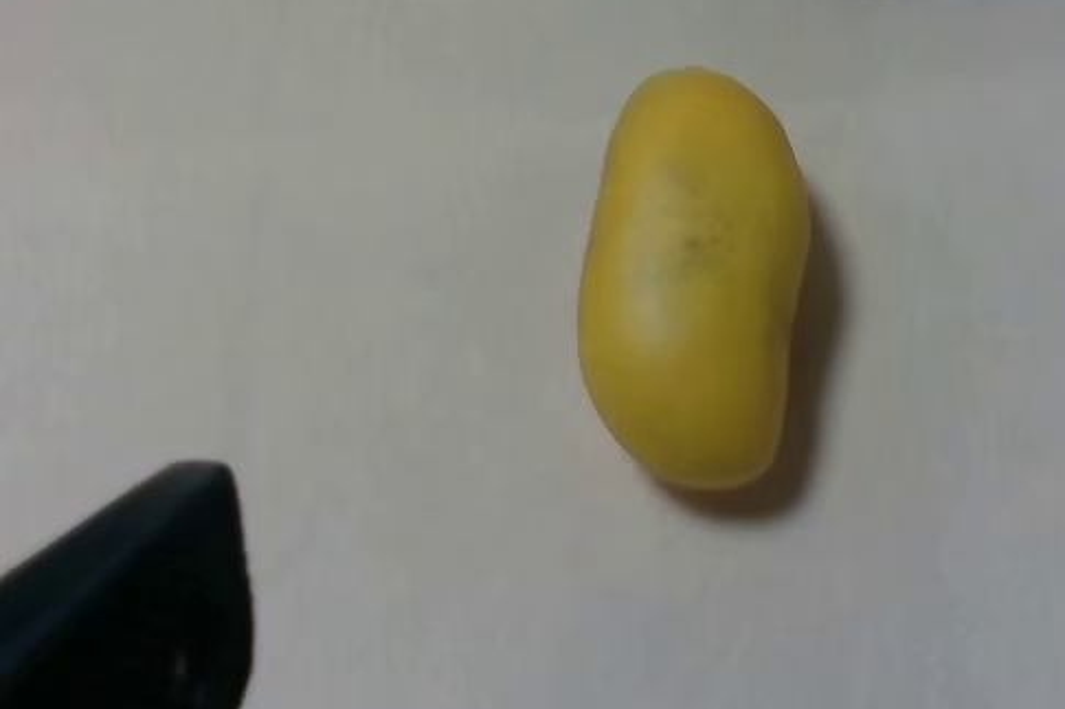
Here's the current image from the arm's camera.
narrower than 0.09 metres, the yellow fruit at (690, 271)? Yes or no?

yes

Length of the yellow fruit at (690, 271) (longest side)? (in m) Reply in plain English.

About 0.113 metres, I think.

